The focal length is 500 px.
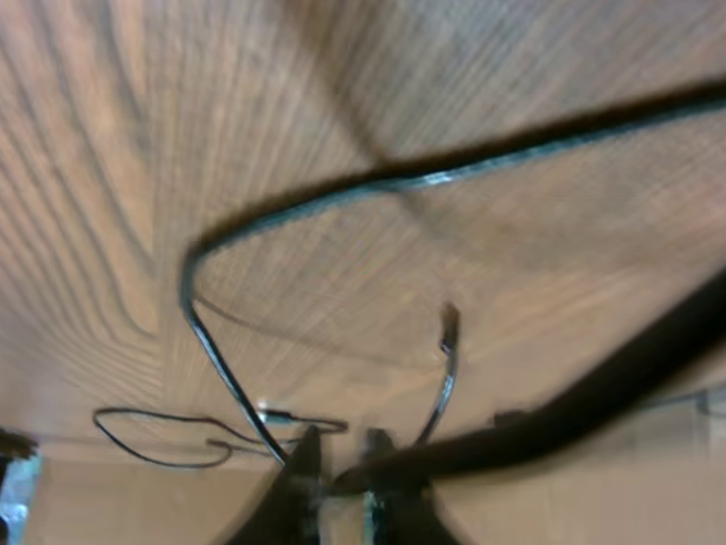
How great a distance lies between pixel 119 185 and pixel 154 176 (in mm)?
12

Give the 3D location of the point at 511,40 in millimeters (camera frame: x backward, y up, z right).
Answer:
(-85, 40, 25)

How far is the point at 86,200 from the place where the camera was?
135 millimetres

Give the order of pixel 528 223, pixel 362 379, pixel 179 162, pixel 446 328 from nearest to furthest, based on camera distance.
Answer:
pixel 179 162
pixel 528 223
pixel 446 328
pixel 362 379

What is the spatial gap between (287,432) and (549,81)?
1.610 feet

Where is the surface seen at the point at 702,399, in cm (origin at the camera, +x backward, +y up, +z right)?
(-33.7, -8.5, 22.9)

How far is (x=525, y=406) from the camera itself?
0.38 meters

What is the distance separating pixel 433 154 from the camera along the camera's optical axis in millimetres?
113

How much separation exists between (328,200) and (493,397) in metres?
0.27

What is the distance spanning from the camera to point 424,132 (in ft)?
0.35

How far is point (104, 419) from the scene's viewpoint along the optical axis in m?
0.51

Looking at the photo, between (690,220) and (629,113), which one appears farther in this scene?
(690,220)

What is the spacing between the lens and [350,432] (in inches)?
21.34

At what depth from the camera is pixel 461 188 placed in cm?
12.5

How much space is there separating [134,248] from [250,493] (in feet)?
4.11

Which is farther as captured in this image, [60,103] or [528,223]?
[528,223]

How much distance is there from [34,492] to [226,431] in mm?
895

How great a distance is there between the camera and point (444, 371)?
0.29 m

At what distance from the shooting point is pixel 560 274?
168mm

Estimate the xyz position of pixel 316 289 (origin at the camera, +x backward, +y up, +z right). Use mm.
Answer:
(-186, -6, -18)

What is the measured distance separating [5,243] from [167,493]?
48.47 inches

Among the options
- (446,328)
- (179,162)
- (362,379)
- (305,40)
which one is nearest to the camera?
(305,40)

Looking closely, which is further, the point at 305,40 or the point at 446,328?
the point at 446,328
